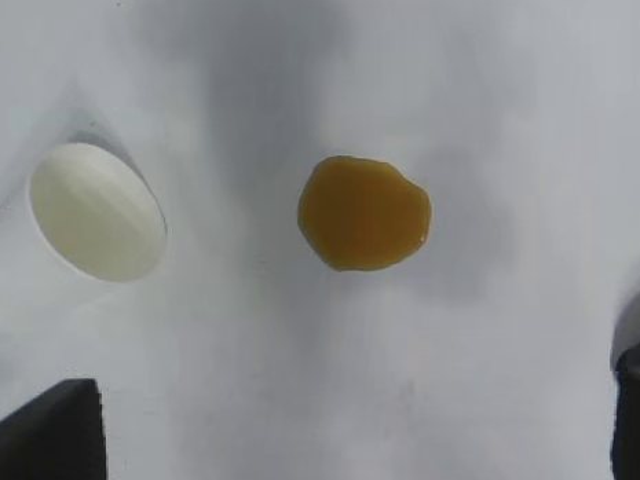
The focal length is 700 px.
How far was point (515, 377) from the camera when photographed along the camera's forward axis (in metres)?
0.282

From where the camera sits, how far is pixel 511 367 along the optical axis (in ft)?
0.929

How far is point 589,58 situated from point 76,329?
0.268 meters

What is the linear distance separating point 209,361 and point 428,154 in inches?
5.51

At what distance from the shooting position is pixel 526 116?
284mm

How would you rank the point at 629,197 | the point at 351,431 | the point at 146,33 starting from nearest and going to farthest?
the point at 629,197
the point at 351,431
the point at 146,33

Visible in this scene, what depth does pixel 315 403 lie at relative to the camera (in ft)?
1.030

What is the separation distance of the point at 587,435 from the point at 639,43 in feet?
0.501

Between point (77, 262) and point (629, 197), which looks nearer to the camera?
point (629, 197)

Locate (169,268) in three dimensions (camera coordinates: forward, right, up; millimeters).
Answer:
(343, -72, -14)

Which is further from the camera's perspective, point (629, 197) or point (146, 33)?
point (146, 33)

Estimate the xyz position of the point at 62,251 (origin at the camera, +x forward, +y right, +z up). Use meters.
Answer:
(0.315, -0.112, -0.005)

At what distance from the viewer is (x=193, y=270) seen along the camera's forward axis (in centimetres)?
33.9

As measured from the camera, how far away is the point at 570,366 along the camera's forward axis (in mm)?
275

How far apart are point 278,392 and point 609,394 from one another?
0.460ft

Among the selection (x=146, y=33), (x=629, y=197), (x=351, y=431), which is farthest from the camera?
(x=146, y=33)

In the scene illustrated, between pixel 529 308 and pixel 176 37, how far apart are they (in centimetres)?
20.7

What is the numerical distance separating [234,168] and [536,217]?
13.9 centimetres

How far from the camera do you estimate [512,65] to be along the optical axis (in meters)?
0.287

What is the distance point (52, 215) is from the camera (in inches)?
12.81

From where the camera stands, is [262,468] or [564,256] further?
[262,468]

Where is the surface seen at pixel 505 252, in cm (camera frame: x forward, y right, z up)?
(28.5, 7.6, -0.5)

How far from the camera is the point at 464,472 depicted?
0.947ft
